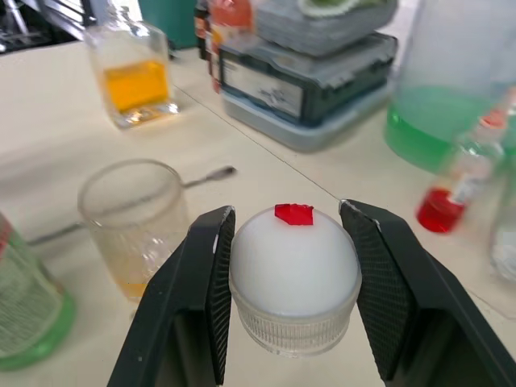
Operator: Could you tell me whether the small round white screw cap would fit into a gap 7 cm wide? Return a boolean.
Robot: True
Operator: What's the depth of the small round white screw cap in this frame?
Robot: Approximately 7.8 cm
